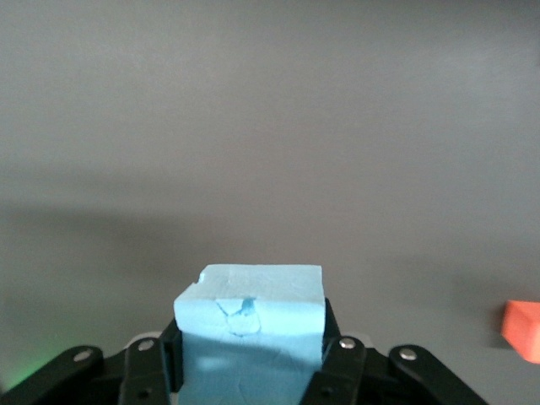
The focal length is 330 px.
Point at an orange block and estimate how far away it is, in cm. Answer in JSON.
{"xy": [521, 314], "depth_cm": 47.4}
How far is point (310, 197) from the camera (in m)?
0.501
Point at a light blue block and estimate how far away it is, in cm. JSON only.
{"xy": [250, 321], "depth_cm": 12.2}
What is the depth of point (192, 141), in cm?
50.4
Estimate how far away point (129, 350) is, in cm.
11.4
